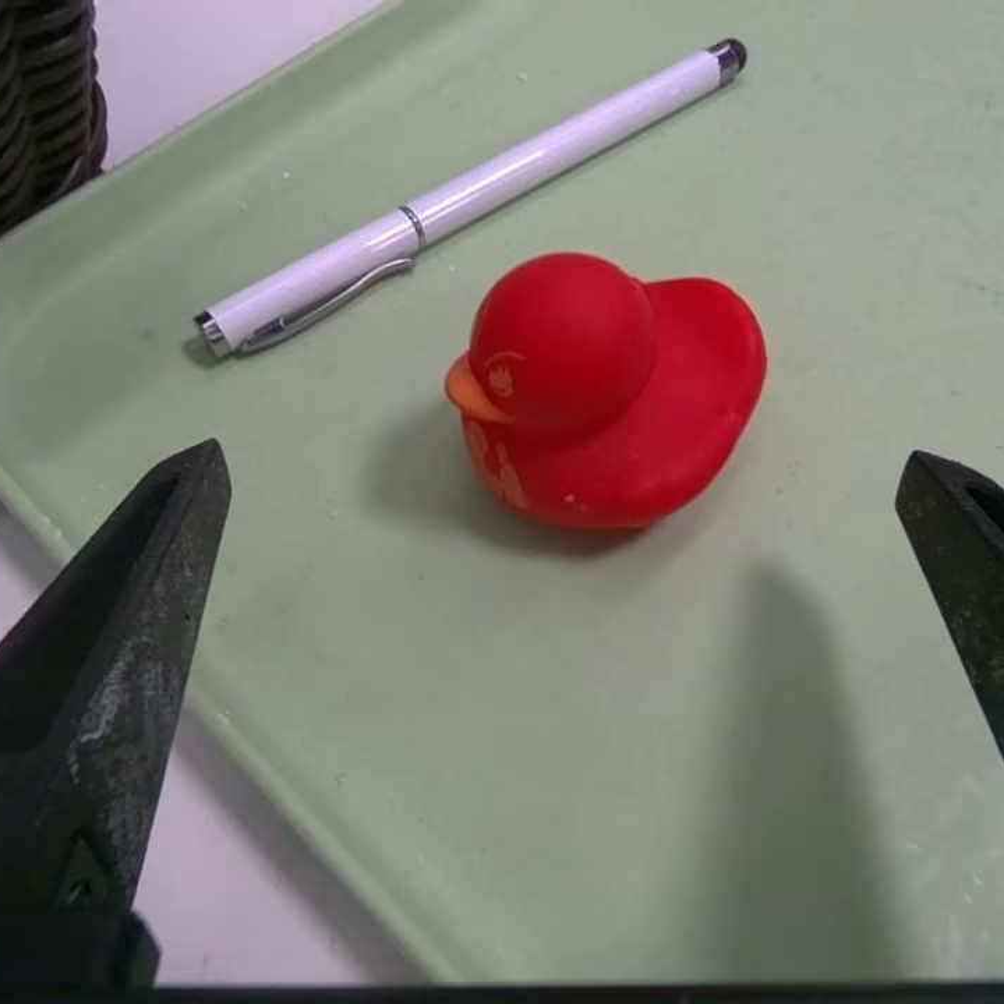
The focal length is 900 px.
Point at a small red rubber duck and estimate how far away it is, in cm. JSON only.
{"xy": [608, 374], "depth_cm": 12.6}
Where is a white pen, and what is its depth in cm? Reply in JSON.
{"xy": [310, 287], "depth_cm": 17.3}
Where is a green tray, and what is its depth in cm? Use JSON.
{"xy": [621, 750], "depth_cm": 13.3}
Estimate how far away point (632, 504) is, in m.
0.137
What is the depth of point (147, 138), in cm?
21.4
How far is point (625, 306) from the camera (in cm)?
12.7
